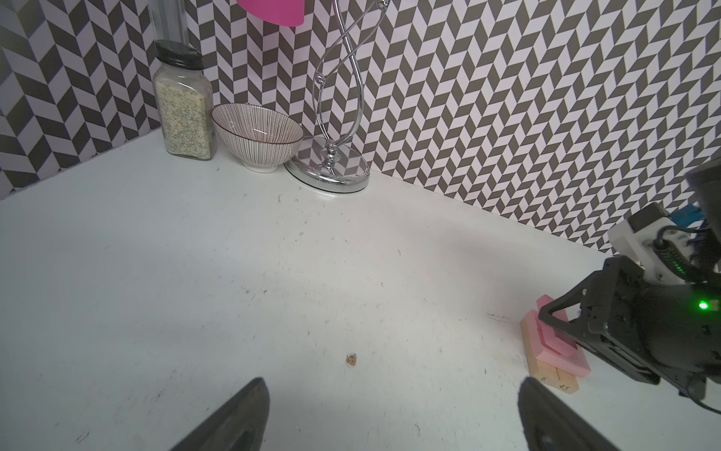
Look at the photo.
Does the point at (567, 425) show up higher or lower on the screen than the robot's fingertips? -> Lower
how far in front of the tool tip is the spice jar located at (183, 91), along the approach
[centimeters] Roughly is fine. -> About 28 cm
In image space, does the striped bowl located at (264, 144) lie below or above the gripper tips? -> Above
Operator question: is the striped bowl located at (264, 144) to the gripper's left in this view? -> Yes
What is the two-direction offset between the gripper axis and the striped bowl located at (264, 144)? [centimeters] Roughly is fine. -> 16 cm to the left, 5 cm up
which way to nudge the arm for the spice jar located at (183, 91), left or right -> Left
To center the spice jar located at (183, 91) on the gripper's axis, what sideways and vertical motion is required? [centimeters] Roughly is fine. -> 23 cm to the left, 11 cm up
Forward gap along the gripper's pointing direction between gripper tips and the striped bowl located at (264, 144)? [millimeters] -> About 285 mm
